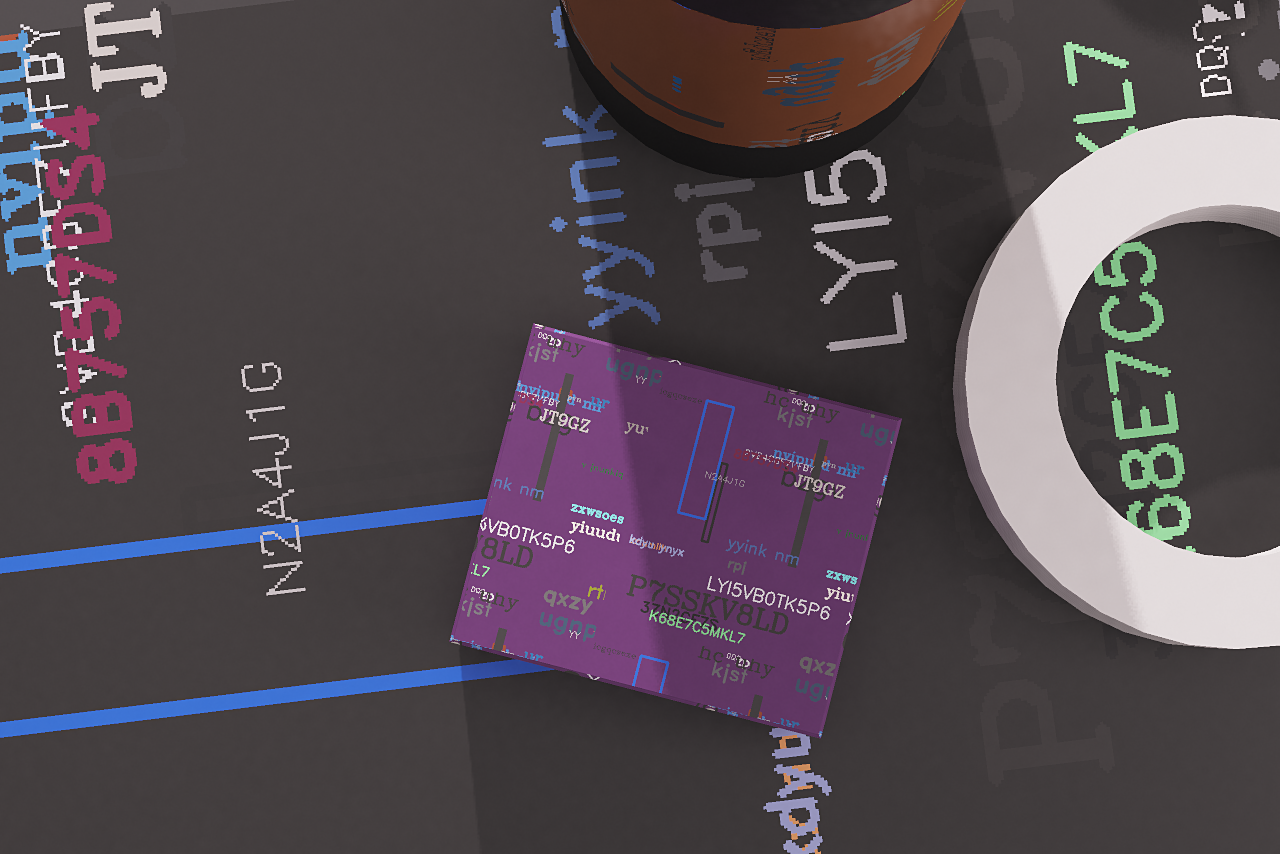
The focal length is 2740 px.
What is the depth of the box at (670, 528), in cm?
58.3
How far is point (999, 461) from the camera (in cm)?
58.6
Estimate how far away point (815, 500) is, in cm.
58.2
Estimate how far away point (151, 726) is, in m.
0.607
